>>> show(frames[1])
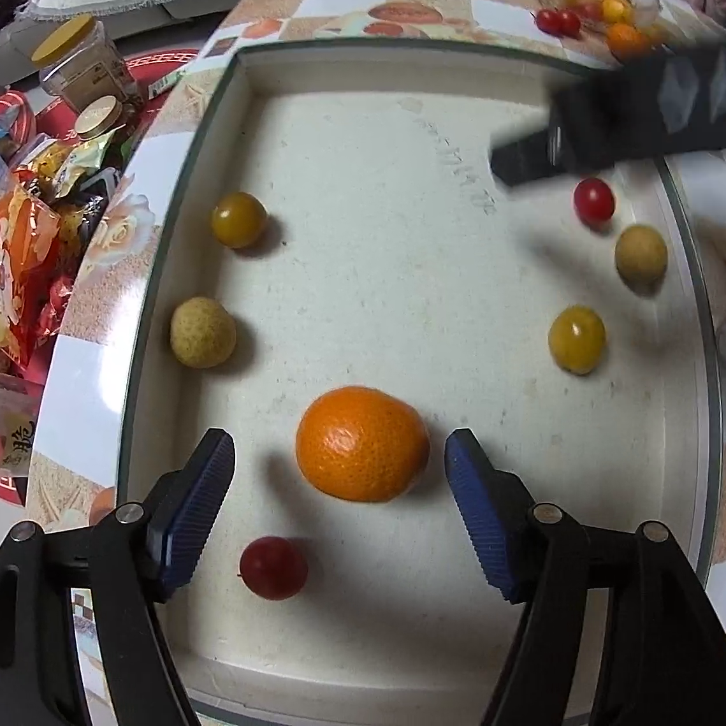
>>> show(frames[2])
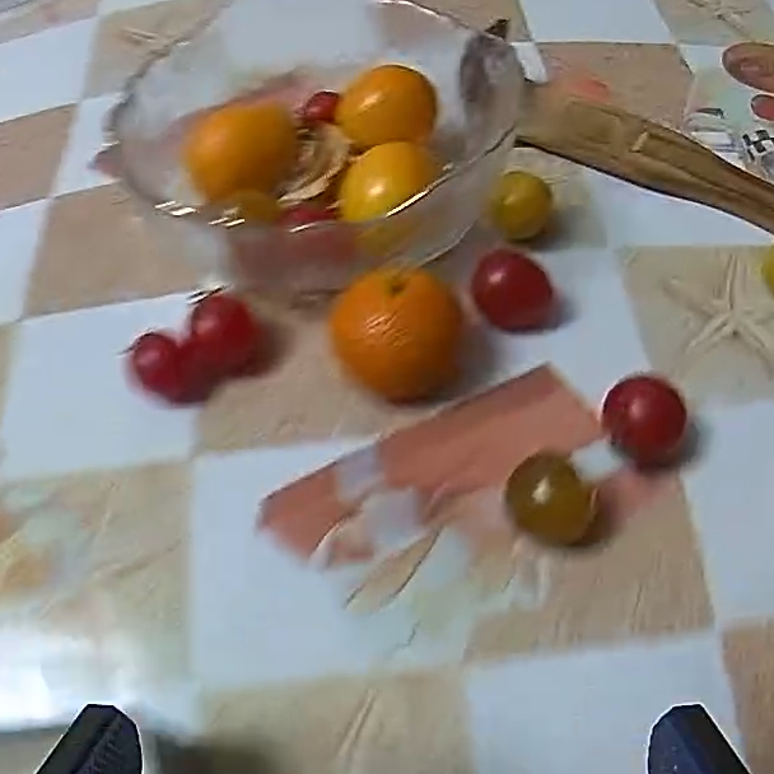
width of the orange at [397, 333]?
3.6 cm
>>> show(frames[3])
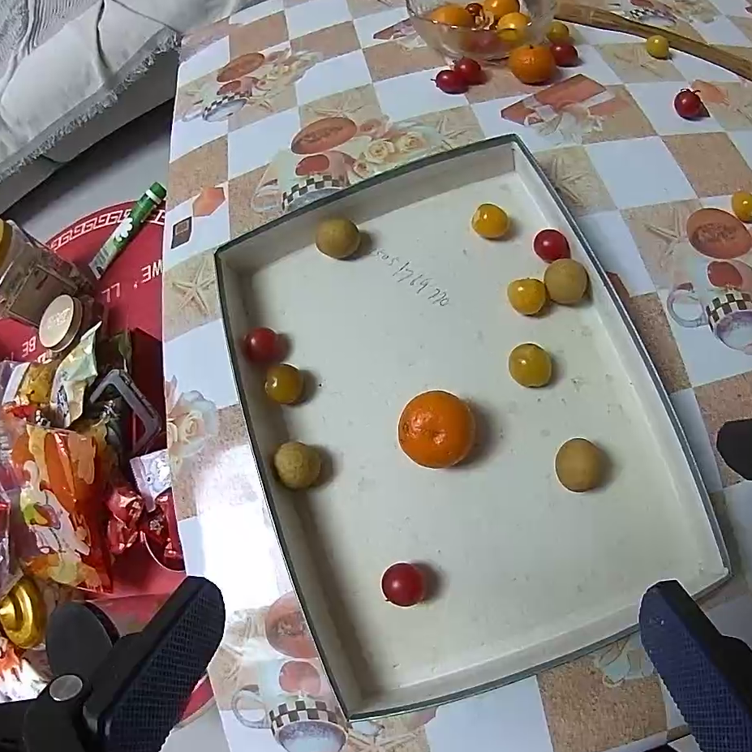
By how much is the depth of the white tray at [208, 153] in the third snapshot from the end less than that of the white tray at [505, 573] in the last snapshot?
10.4 cm
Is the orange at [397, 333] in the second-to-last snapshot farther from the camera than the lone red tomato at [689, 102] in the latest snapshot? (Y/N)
N
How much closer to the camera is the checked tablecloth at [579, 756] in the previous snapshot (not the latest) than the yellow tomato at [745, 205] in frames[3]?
9.2 cm
